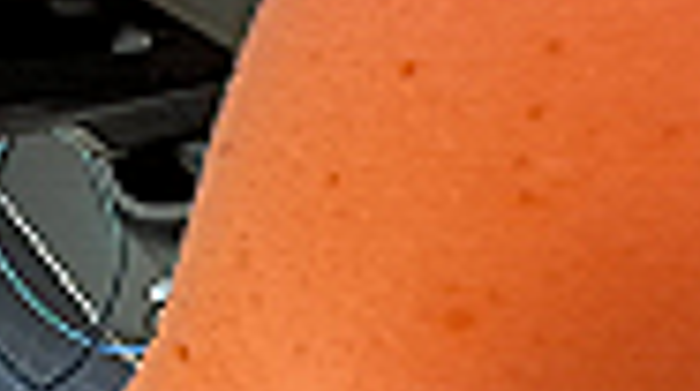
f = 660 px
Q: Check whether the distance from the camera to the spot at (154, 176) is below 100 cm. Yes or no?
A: Yes.
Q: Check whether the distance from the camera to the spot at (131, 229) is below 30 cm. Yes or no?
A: No.
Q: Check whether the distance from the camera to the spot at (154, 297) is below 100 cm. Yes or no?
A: Yes.
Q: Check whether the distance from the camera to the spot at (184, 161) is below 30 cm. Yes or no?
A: No.
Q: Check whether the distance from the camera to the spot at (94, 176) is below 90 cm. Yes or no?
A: Yes.
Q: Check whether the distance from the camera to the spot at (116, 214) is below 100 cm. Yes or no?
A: Yes.
